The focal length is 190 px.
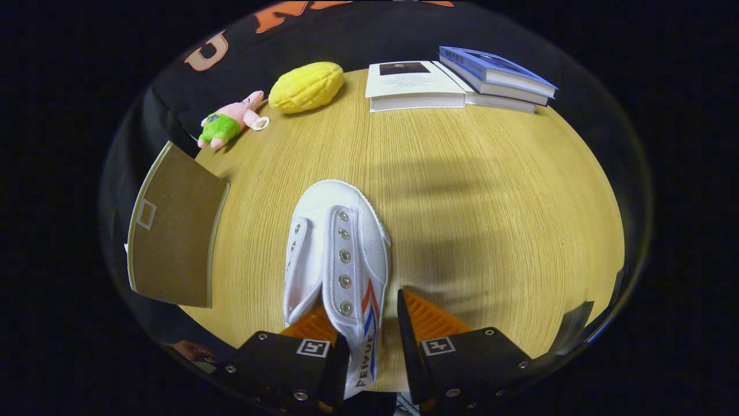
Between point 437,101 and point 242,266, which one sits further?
point 437,101

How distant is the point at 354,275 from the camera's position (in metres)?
0.12

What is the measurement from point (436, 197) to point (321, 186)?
0.382 feet

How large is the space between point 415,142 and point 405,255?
167 mm

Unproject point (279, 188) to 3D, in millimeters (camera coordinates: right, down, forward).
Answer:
(-138, -45, 248)

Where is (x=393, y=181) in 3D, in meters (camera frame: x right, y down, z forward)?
(0.021, -0.044, 0.211)

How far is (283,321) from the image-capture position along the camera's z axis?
0.543 feet

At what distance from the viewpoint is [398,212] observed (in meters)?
0.19

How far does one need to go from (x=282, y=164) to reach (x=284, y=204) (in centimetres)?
9.1

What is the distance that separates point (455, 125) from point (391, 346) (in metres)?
0.33

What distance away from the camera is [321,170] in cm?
24.3

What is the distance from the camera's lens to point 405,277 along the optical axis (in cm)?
16.4

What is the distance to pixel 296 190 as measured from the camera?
0.780 ft

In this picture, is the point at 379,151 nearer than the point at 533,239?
No

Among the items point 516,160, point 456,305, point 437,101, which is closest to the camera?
point 456,305

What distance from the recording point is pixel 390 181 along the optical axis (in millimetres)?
211

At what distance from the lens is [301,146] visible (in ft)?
0.92
